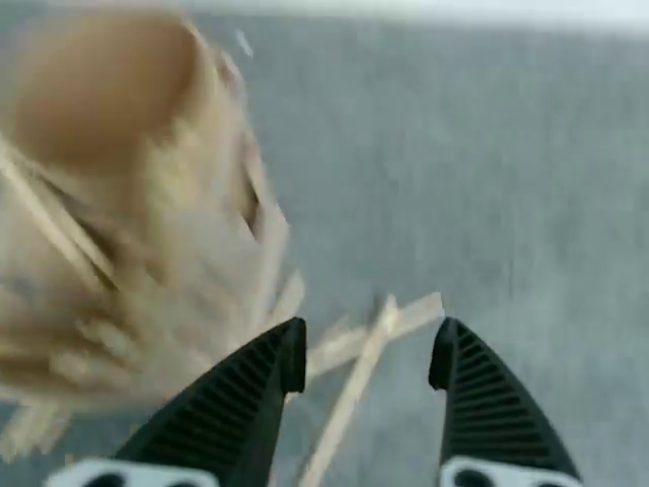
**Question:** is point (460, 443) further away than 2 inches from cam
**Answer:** Yep.

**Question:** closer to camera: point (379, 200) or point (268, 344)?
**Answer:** Point (268, 344).

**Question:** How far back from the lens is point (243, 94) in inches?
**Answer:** 14.3 inches.

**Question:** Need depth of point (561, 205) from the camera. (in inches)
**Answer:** 12.7 inches.

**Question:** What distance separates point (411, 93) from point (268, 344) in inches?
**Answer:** 11.6 inches.

